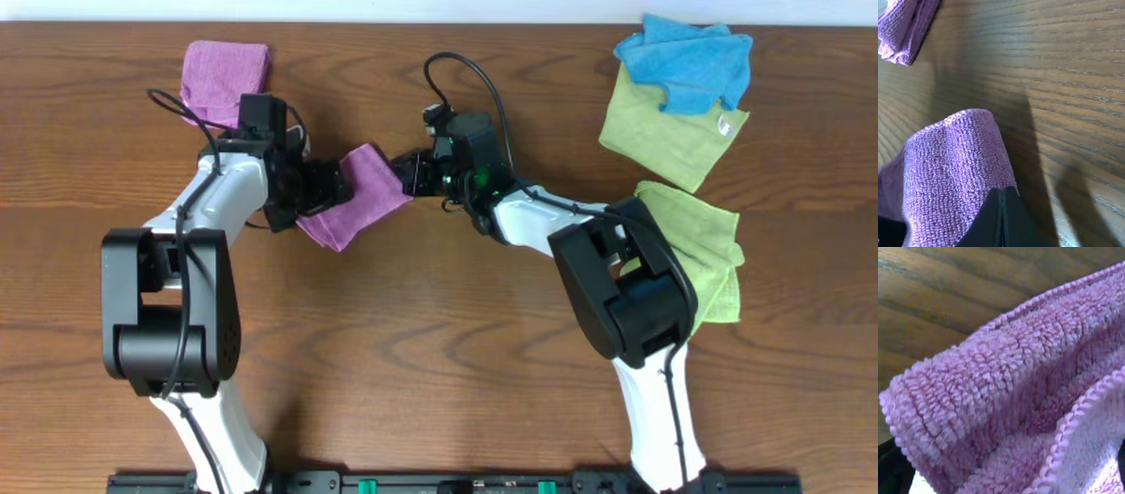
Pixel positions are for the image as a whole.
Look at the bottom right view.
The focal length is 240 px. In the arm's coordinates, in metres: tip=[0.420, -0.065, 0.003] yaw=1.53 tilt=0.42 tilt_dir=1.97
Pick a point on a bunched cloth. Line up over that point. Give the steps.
Bunched cloth: pixel (1059, 374)
Going straight down, the gripper lands at: (1000, 425)
Gap right in the image ≈ 0.015 m
Gap up in the image ≈ 0.031 m
Image right, in the arm's axes = (cos(yaw), sin(yaw)) = (cos(1.53), sin(1.53)) = (0.041, 0.999)
Image up, in the arm's axes = (-sin(yaw), cos(yaw)) = (-0.999, 0.041)
Move = gap right × image right + gap up × image up = 0.015 × (0.041, 0.999) + 0.031 × (-0.999, 0.041) = (-0.030, 0.016) m
New position = tip + move = (0.420, -0.065) + (-0.030, 0.016) = (0.390, -0.049) m
Distance to move = √((-0.030)² + 0.016²) = 0.034 m
Lined up before the move (within 0.02 m)? 0.034 ≥ 0.02, so no
